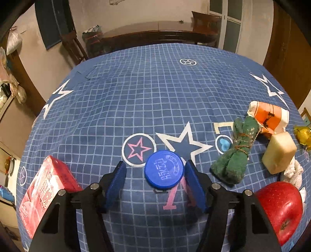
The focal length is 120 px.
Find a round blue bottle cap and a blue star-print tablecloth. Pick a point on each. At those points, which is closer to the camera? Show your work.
Round blue bottle cap: pixel (164, 169), depth ≈ 11.5 cm
Blue star-print tablecloth: pixel (135, 93), depth ≈ 20.0 cm
Compare the depths: 11.5 < 20.0
Closer to the camera: round blue bottle cap
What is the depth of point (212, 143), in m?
0.139
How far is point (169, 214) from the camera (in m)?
0.102
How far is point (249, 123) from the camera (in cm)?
12.5
